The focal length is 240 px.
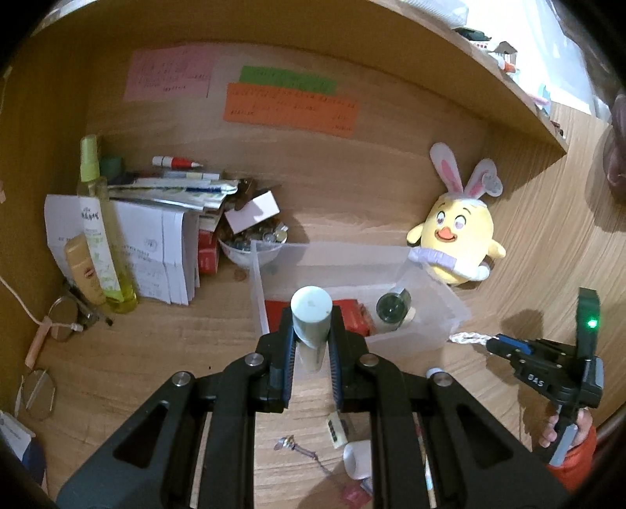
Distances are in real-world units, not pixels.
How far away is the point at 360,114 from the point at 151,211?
1.113ft

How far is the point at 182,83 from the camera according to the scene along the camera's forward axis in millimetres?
252

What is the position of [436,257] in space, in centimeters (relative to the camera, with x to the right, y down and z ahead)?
(21.8, 0.8, 38.5)

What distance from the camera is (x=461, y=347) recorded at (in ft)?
0.986

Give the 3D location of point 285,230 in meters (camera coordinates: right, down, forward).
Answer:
(-0.042, -0.036, 0.375)

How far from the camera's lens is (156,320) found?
24.8 cm

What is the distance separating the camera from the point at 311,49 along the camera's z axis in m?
0.258

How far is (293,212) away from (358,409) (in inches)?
14.98

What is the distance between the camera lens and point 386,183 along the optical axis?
0.432 meters

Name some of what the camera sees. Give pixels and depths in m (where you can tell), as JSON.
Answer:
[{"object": "dark green bottle", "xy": [393, 305], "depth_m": 0.294}, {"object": "clear plastic box", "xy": [415, 341]}, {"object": "spray bottle", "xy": [98, 223]}, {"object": "red packet", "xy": [352, 313], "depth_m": 0.289}, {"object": "pale green cap", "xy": [311, 311]}]

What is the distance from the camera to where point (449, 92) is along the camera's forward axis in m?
0.289

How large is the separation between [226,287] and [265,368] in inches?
10.86

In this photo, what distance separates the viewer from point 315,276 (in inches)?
13.97

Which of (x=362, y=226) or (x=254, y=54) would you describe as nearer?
(x=254, y=54)

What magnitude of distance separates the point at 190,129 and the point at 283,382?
0.370 m

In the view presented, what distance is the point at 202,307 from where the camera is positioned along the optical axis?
0.938 ft

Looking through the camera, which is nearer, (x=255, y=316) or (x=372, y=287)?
(x=255, y=316)

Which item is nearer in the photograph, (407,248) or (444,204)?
(407,248)
